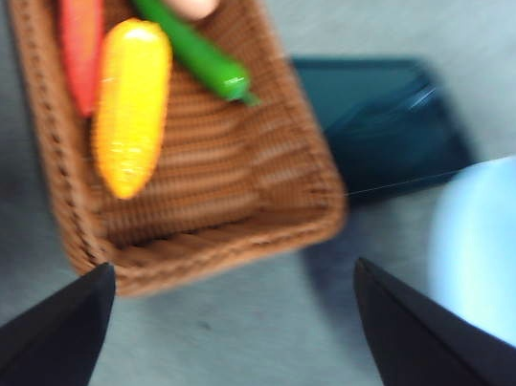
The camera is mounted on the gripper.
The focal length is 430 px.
<question>Which would a vertical shutter slit moving right-to-left across the frame expose first, the red-orange carrot or the green pepper at x=186, y=38?</question>
<answer>the green pepper</answer>
<question>A guess about which side of the red-orange carrot the green pepper at x=186, y=38 is on turned out correct. Which side was guessed, left or right?</question>
<answer>right</answer>
<question>Sweeping a ruler's edge bottom-to-top across the picture, which object does it meet first, the red-orange carrot or the yellow-orange corn?</question>
<answer>the yellow-orange corn</answer>
<question>From the camera's perspective, if the gripper moves sideways to knock the yellow-orange corn aside, is the gripper side farthest from the yellow-orange corn its right or left?</question>
<answer>right</answer>
